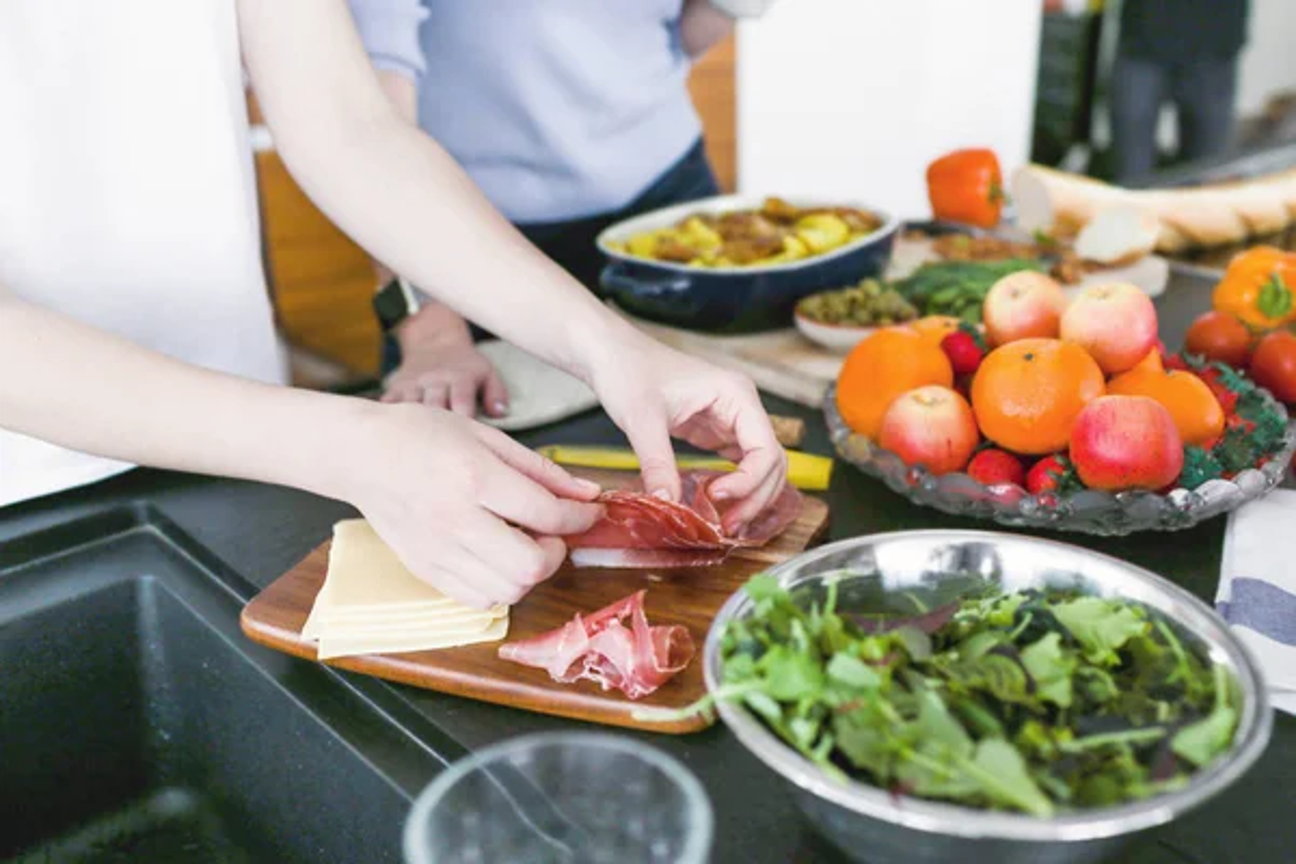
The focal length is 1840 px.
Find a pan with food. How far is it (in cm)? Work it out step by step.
Position in the image: (739, 260)
Endpoints: (601, 277), (893, 240)
Size in the image = √((893 - 601)² + (277 - 240)²) = 294 px
Real size ≈ 24.3 cm
Distance = focal length · real size / size in the image = 1840 · 24.3 / 294 = 152.1 cm
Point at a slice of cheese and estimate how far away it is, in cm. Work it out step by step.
Position in the image: (387, 603)
Endpoints: (325, 584), (502, 638)
Size in the image = √((502 - 325)² + (638 - 584)²) = 185 px
Real size ≈ 10.7 cm
Distance = focal length · real size / size in the image = 1840 · 10.7 / 185 = 106.4 cm
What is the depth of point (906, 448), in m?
1.205
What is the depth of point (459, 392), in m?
1.386
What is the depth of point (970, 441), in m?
1.205
